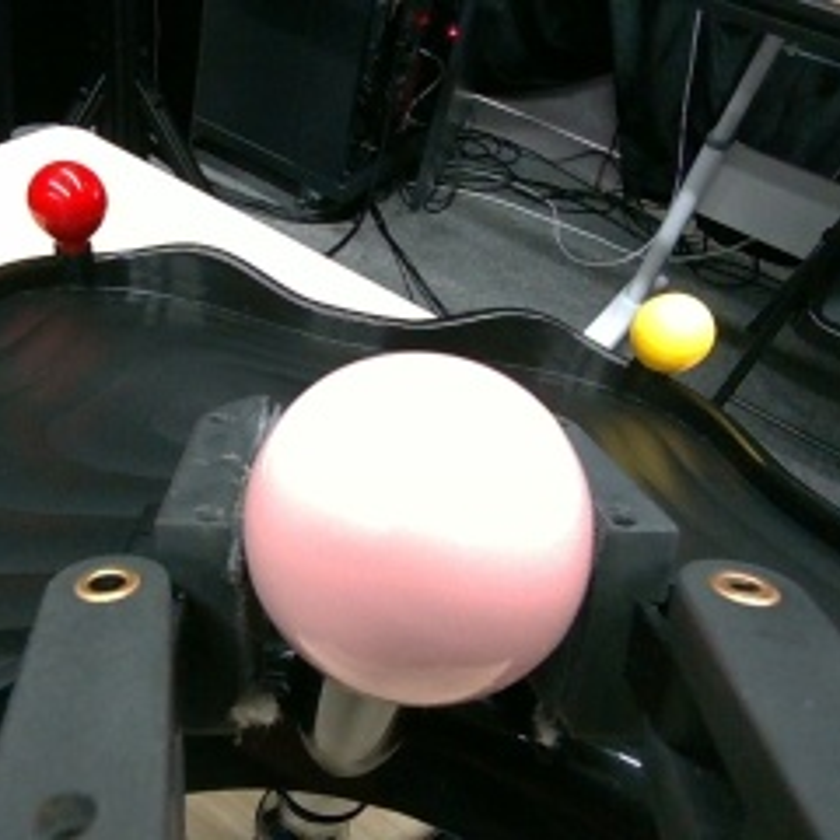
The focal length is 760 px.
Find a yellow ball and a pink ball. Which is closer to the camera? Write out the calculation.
Yellow ball: at (673, 330), depth ≈ 29.7 cm
Pink ball: at (418, 526), depth ≈ 7.0 cm
Depths: 7.0 < 29.7
Closer: pink ball
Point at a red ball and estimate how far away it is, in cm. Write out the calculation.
Pixel: (64, 201)
Edge pixels: (36, 173), (93, 230)
Size in pixels = sqrt((93 - 36)^2 + (230 - 173)^2) = 81 px
Physical size ≈ 3.0 cm
Distance from the camera = focal length * physical size / size in pixels = 760 * 3.0 / 81 = 28.1 cm
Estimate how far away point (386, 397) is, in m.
0.079
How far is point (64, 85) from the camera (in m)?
1.551
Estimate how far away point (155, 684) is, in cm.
5.8
